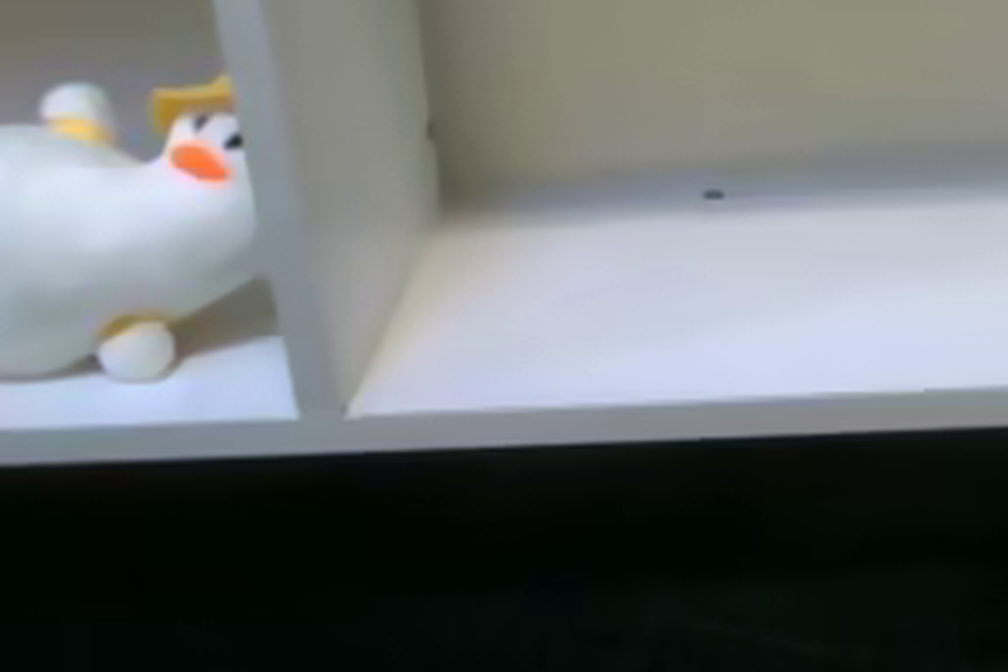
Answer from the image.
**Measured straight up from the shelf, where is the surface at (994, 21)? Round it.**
about 5 centimetres

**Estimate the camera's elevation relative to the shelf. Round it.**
about 16 centimetres

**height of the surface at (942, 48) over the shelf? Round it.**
about 4 centimetres

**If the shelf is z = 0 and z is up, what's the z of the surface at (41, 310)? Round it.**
about 3 centimetres

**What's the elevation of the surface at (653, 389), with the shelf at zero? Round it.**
about 0 centimetres

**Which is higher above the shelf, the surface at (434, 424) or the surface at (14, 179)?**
the surface at (14, 179)

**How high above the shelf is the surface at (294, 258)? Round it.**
about 5 centimetres

